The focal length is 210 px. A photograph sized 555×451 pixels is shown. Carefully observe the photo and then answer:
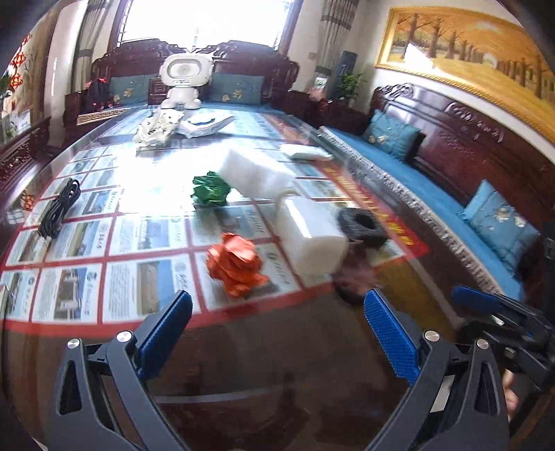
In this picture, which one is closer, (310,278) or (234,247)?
(234,247)

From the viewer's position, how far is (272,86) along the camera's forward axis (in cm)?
183.9

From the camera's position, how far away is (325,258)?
8.12 inches

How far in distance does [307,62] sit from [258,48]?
1.968ft

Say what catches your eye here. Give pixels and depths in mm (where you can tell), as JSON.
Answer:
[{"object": "crumpled orange paper", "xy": [236, 265], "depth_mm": 185}, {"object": "crumpled green paper", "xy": [211, 190], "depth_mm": 271}, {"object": "coiled black cable", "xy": [59, 208]}]

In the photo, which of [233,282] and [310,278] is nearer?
[233,282]

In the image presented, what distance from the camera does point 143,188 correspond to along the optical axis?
28.9 cm

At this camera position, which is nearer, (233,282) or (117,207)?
(233,282)

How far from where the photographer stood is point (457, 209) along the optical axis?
95.0 cm

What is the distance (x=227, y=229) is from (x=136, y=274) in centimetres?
12.6

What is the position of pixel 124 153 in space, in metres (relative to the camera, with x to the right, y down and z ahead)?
(-0.355, -0.180, 0.373)

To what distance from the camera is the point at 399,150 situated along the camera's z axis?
1.350m

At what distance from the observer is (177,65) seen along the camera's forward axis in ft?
2.257

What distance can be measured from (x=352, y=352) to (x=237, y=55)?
7.760 feet

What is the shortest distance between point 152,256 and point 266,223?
156 mm

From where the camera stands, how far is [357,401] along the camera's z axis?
13.1 cm

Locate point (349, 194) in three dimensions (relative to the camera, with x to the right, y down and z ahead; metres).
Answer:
(0.150, -0.079, 0.434)

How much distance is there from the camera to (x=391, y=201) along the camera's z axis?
0.478 m
